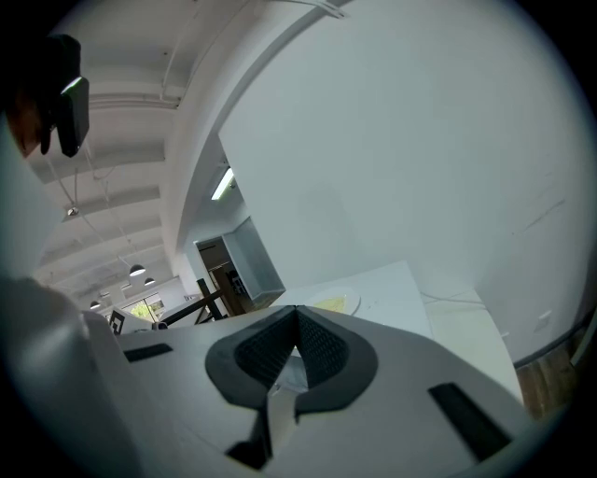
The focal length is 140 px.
closest to cam between pixel [289, 235] and pixel [194, 123]?
Pixel [289, 235].
depth of pixel [215, 294]
Answer in inches.
60.2 inches.
Is the distance from the camera to pixel [223, 246] smaller than the distance from the camera to pixel [370, 271]? Reply YES or NO.
NO.
Is the distance from the camera to pixel [230, 196] greater than the distance to pixel [401, 308]? Reply YES or NO.
YES.
Distance, pixel [194, 123] to pixel [289, 235] (inches)?
53.8 inches.
Distance of pixel [370, 271] relative to pixel [215, 294] (inches)?
70.2 inches.
